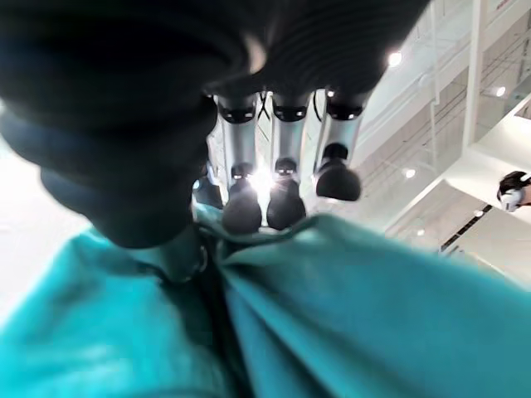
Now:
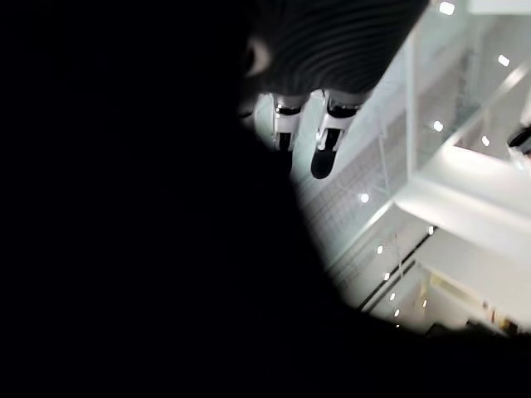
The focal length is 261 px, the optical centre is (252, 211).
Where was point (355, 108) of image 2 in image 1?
on the gripper
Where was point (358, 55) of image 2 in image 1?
on the gripper
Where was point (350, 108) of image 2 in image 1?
on the gripper
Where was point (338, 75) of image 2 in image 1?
on the gripper
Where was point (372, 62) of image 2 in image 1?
on the gripper
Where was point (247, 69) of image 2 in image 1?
on the gripper
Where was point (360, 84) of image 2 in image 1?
on the gripper
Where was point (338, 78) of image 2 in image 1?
on the gripper
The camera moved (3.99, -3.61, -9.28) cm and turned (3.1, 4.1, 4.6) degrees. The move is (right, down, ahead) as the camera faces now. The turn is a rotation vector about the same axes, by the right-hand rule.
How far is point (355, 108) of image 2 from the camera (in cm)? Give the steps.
Match in image 1: it moves with the camera, so can't triangulate
Depth ≈ 10.6 cm
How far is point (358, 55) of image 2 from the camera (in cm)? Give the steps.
Match in image 1: it moves with the camera, so can't triangulate
Depth ≈ 7.6 cm
